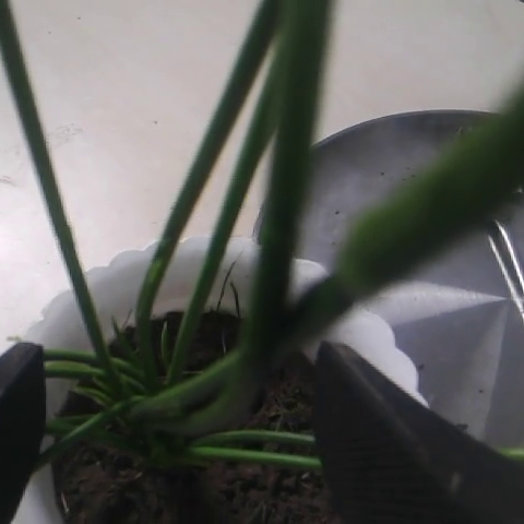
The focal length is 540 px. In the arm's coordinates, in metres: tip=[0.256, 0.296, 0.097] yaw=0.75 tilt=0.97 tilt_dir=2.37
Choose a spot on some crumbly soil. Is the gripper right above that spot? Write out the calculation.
Crumbly soil: pixel (273, 469)
Where the gripper would land: (190, 447)
Error right in the picture ~ 0.026 m
Error up in the picture ~ -0.005 m
Picture right, in the arm's axes = (cos(yaw), sin(yaw)) = (cos(0.75), sin(0.75)) = (0.732, 0.682)
Picture up, in the arm's axes = (-sin(yaw), cos(yaw)) = (-0.682, 0.732)
Move = error right * picture right + error up * picture up = 0.026 * (0.732, 0.682) + (-0.005) * (-0.682, 0.732) = (0.022, 0.014) m
Target = tip + move = (0.256, 0.296) + (0.022, 0.014) = (0.278, 0.310) m
Length of the move = sqrt(0.022**2 + 0.014**2) = 0.026 m
Lined up (within 0.02 m)? 0.026 >= 0.02, so no
